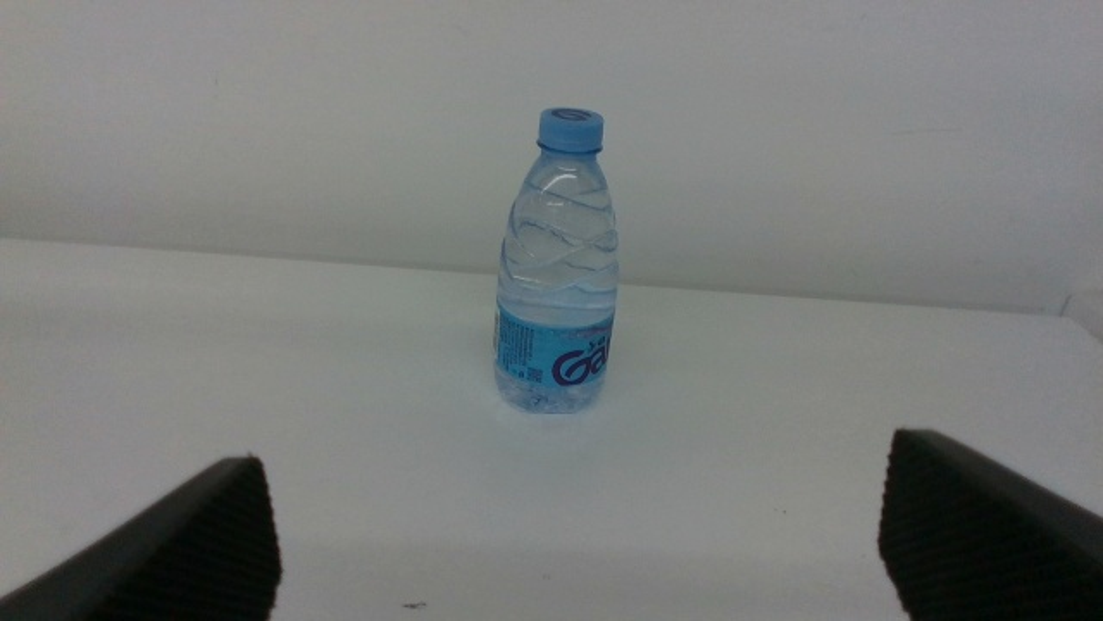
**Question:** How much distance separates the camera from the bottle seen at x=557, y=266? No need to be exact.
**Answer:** about 39 centimeters

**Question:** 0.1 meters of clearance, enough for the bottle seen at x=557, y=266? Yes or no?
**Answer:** yes

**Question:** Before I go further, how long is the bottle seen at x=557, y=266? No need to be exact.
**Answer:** about 16 centimeters

